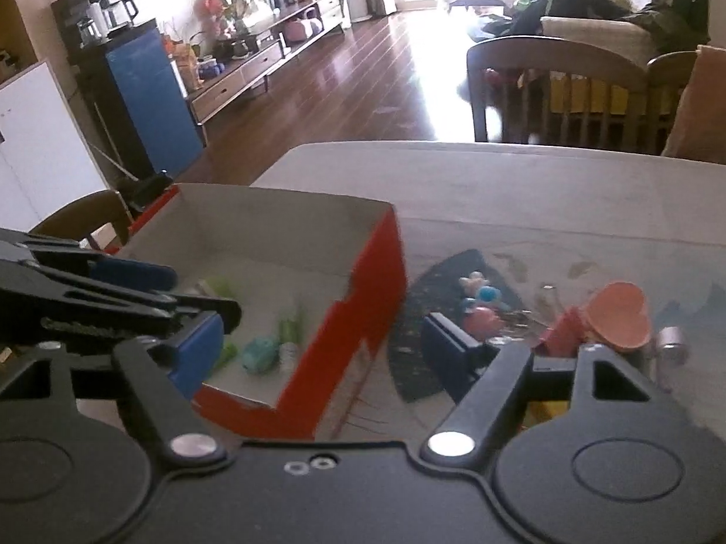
Would you mind estimating how wide the small teal rounded toy near [260, 356] is?
1) 0.034 m
2) 0.024 m
Answer: 1) 0.034 m
Tell me how far into the scene the red box near [325, 253] sits, measured from the camera.
1) 1.052 m
2) 1.605 m
3) 0.452 m
4) 0.689 m
Answer: 3) 0.452 m
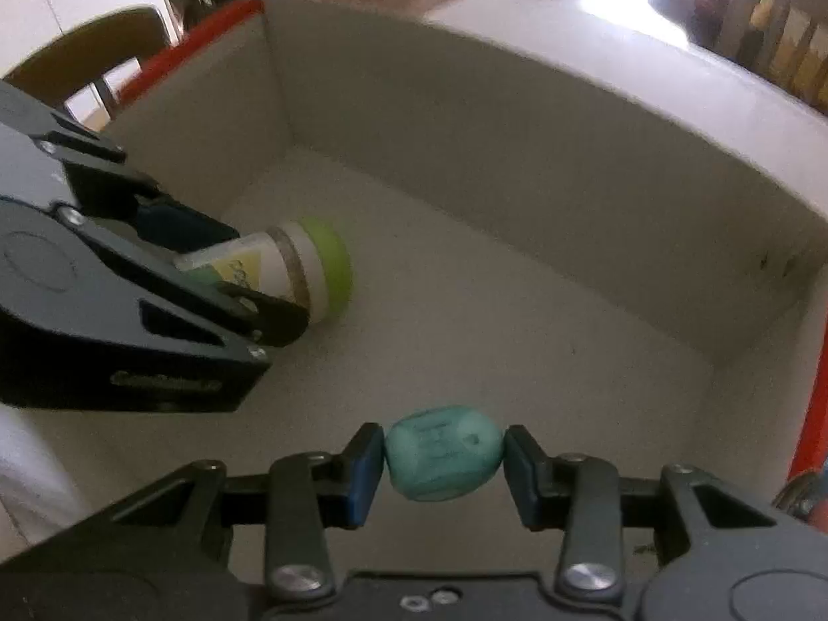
Tell me how far into the scene the small teal rounded toy near [443, 452] sits, measured from the camera.
1) 0.438 m
2) 0.121 m
3) 0.064 m
4) 0.231 m
Answer: 2) 0.121 m
